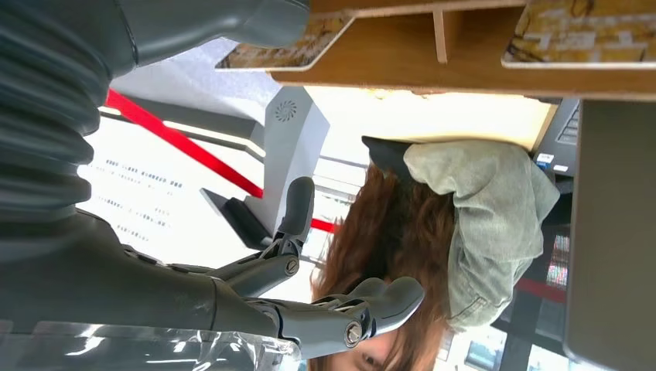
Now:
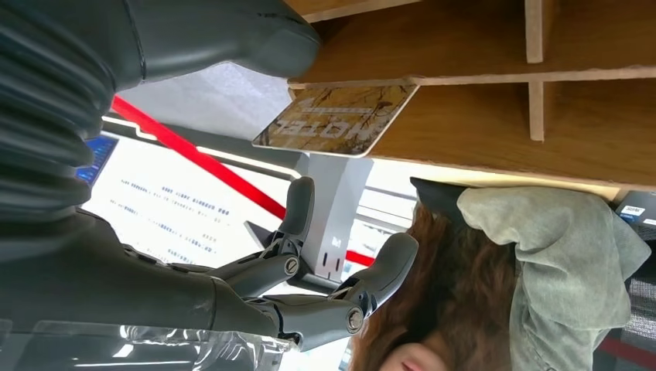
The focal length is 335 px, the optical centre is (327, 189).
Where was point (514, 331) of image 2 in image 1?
[452, 270]
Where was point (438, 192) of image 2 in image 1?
[387, 149]
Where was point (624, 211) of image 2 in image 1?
[539, 159]
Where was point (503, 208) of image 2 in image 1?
[442, 160]
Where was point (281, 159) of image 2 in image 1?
[237, 129]
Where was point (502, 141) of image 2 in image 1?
[419, 64]
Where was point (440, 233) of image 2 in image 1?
[390, 189]
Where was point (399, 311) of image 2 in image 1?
[354, 260]
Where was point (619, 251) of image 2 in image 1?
[534, 194]
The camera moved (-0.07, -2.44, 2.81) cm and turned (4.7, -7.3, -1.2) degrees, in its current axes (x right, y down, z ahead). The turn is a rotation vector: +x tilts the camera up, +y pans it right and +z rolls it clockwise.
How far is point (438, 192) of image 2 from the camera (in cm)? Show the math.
In image 1: (387, 149)
Lens distortion: small
Without the rotation = (387, 149) rotated by (-4.7, 7.3, 1.2) degrees = (432, 178)
Parallax in y = 178 - 192 = -14 px
Pixels from centre = 178 - 189 = -11 px
Depth = (focal length * move down - pixels from centre * move ahead) / parallax = (335 * (-2.44) - (-11) * 2.81) / (-14) = (-817.4 - (-30.91)) / (-14) = -786.49 / (-14) = 56.2 cm
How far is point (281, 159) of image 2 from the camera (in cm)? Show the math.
In image 1: (237, 129)
Lens distortion: small
Without the rotation = (237, 129) rotated by (-4.7, 7.3, 1.2) degrees = (283, 157)
Parallax in x = 283 - 281 = 2 px, too small to triangulate
Depth by eye ≈ 280.7 cm
